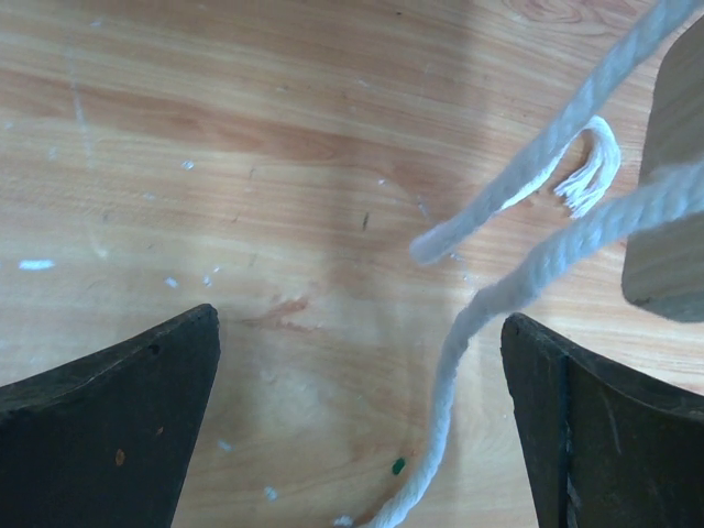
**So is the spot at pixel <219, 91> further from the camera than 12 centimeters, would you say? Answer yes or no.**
Yes.

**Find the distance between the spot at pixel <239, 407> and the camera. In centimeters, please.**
15.4 centimeters.

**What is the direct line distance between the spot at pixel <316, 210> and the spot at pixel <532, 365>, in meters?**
0.092 meters.

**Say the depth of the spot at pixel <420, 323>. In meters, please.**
0.175 meters.

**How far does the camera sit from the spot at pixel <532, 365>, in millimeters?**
116 millimeters.

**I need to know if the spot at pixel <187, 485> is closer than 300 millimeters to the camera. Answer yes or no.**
Yes.

